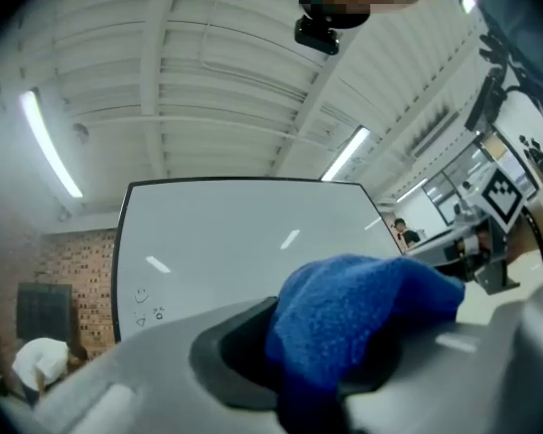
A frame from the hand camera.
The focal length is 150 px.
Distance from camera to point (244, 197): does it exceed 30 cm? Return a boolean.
True
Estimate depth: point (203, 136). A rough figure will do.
About 61 in.
